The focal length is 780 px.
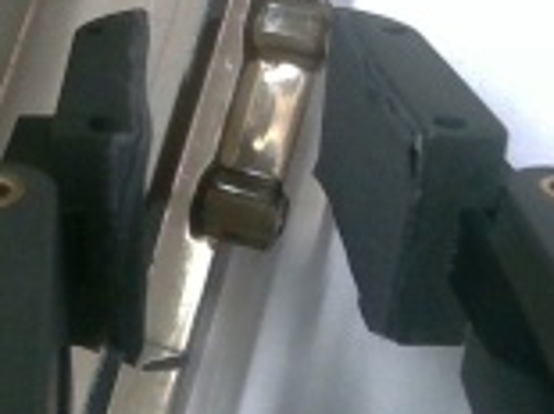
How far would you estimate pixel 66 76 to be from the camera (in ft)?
0.277

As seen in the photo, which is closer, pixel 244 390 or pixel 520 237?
pixel 520 237

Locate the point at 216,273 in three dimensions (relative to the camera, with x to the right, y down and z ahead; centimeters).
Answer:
(-0.8, 0.9, 10.5)

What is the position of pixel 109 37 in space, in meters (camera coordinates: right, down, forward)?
(-0.021, -0.021, 0.092)

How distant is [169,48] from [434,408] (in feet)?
0.215

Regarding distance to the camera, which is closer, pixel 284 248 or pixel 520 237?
pixel 520 237

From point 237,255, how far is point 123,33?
1.39 inches

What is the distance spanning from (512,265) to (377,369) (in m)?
0.041

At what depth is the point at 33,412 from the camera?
0.170 ft

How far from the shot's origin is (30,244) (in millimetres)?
66

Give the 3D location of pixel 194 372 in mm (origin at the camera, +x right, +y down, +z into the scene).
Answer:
(-11, 22, 106)

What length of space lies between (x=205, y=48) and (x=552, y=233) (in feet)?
0.153

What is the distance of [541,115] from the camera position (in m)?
0.110

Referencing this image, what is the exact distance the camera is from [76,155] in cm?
7.6

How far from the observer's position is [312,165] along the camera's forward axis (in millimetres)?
107

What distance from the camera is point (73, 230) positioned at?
7.9cm

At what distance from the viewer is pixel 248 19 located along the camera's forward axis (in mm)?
97

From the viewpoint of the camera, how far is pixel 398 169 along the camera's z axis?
3.18 inches
